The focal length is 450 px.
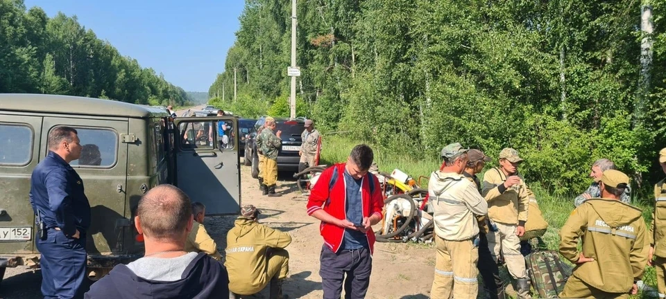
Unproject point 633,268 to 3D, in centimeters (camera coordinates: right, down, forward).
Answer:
(256, 102, 379)

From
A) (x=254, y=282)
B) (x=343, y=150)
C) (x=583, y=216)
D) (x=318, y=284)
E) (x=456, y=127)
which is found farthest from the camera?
(x=343, y=150)

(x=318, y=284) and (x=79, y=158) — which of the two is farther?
(x=318, y=284)

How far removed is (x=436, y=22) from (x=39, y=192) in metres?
12.7

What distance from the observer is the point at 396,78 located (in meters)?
17.0

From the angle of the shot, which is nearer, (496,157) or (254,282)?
(254,282)

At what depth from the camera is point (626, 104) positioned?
10047mm

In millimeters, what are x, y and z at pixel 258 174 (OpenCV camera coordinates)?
(-2008, 682, 11984)

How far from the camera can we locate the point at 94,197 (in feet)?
14.9

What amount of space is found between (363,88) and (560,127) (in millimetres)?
8812

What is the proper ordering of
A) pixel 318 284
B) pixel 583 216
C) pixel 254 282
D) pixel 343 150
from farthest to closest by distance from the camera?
1. pixel 343 150
2. pixel 318 284
3. pixel 254 282
4. pixel 583 216

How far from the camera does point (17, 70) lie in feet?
148

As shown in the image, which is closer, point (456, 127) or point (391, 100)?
point (456, 127)

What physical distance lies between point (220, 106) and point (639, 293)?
63071mm

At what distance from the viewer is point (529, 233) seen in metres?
5.32

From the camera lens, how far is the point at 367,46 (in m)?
20.7

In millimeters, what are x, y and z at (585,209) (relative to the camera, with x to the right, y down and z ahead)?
(2115, 502, 3723)

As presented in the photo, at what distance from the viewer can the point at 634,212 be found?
3613mm

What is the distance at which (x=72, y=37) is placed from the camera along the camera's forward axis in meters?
63.8

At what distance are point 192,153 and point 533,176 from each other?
806 cm

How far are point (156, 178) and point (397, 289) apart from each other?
3.17 metres

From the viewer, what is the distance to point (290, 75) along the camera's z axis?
643 inches

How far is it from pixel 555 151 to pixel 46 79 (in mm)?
54438
